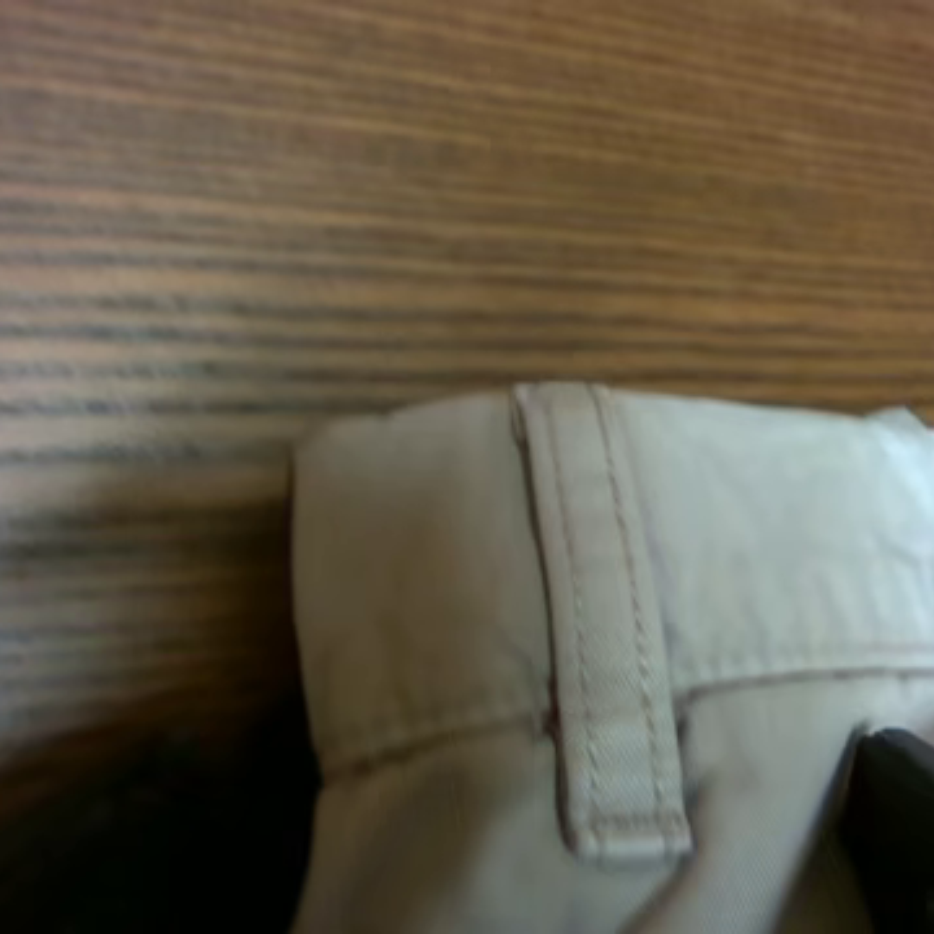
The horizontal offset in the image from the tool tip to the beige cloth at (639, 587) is 0.013 meters right.
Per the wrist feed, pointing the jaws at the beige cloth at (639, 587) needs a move up.
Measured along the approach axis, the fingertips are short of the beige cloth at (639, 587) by 0.009 meters.
